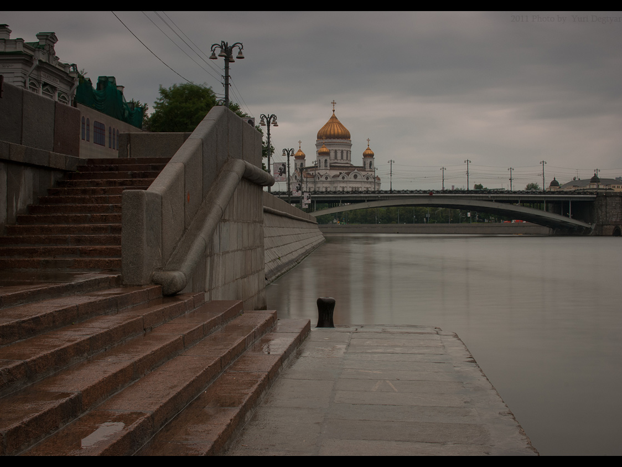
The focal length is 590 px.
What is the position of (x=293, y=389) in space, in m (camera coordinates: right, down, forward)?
(-0.14, 1.28, 4.85)

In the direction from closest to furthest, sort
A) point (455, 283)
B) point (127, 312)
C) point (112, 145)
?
point (127, 312) < point (455, 283) < point (112, 145)

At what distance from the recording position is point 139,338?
467cm

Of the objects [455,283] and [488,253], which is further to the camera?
[488,253]

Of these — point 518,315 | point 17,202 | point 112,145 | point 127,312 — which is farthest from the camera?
point 112,145

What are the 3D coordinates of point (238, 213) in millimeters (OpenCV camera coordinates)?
(-1156, -325, 9346)

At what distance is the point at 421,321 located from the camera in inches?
469

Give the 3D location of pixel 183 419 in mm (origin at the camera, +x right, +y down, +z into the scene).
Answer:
(-770, 1124, 3567)

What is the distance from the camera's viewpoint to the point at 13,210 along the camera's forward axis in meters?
7.44

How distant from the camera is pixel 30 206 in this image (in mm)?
7728

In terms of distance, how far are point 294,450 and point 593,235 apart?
82.9 m

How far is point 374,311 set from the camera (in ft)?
44.2

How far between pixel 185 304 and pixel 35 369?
264 cm

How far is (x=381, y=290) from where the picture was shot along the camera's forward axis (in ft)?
58.3

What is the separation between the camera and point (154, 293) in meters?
5.93

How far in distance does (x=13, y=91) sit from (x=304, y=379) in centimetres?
567

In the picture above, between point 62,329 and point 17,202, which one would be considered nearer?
point 62,329

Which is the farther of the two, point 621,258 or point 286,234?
point 621,258

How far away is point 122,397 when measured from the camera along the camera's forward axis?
3.55 meters

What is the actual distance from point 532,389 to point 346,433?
11.1 ft

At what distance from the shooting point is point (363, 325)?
31.2 feet

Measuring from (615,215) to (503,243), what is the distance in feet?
103

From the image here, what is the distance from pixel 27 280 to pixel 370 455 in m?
3.75
